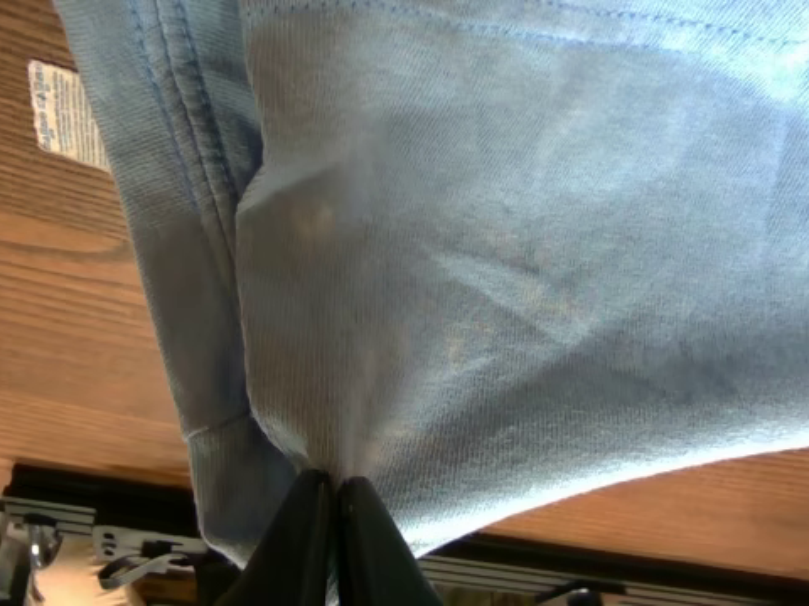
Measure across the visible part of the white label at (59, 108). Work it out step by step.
Physical span ≈ 2.7 cm
Edge pixels: (45, 62), (75, 161)
Apparent span = √((75 − 45)² + (161 − 62)²) = 103 px
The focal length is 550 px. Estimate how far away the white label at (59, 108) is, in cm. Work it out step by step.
Depth = focal length × physical span / apparent span = 550 × 2.7 / 103 = 14.4 cm
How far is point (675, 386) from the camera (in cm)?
17.3
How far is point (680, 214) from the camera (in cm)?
15.4
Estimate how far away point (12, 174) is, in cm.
16.0
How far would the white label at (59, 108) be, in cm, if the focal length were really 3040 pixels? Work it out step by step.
Depth = focal length × physical span / apparent span = 3040 × 2.7 / 103 = 79.7 cm
